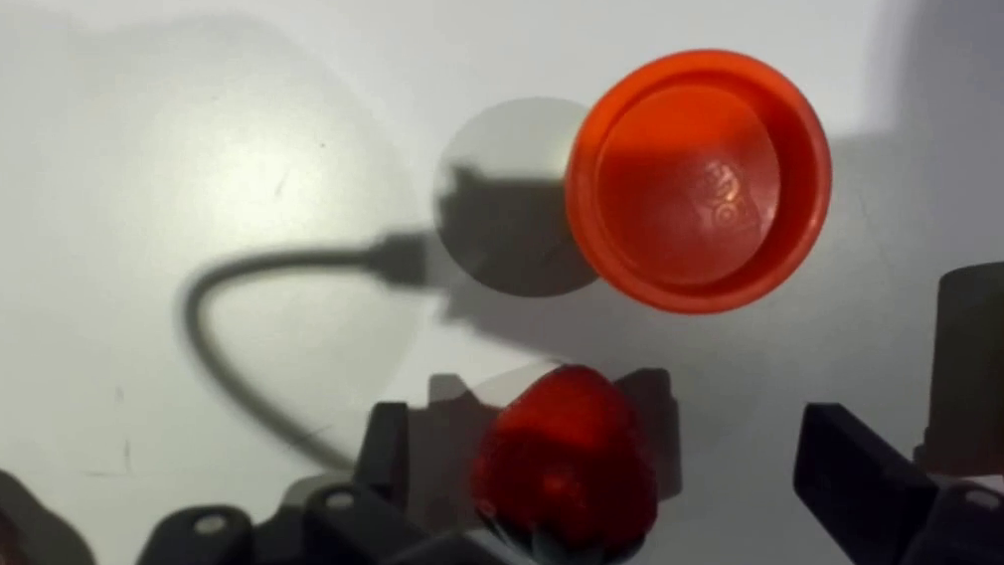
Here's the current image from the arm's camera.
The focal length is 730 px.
Determine whether the red strawberry toy at (567, 462) is wider than 0.06 metres. Answer yes or no.
No
What's the z-distance of the red strawberry toy at (567, 462) from the camera in m? Round it.
~0.17 metres
From where this photo was taken, how far away is the orange-lidded cup at (698, 184) in m? Round it.
~0.15 metres
